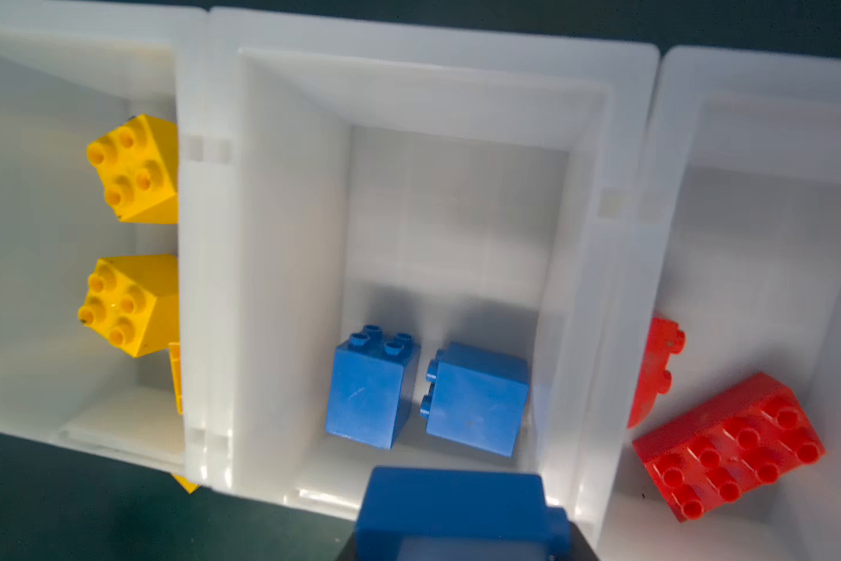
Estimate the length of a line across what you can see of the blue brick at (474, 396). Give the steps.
True size ≈ 4.0 cm
Opposite edges: (431, 386), (524, 409)
Apparent size = √((524 − 431)² + (409 − 386)²) = 96 px
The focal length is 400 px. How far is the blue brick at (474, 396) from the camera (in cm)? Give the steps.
Distance = focal length × true size / apparent size = 400 × 4.0 / 96 = 16.7 cm
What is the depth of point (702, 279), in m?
0.17
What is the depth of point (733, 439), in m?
0.16
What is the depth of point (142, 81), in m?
0.16
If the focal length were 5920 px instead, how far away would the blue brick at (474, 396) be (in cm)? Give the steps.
Distance = focal length × true size / apparent size = 5920 × 4.0 / 96 = 246.7 cm
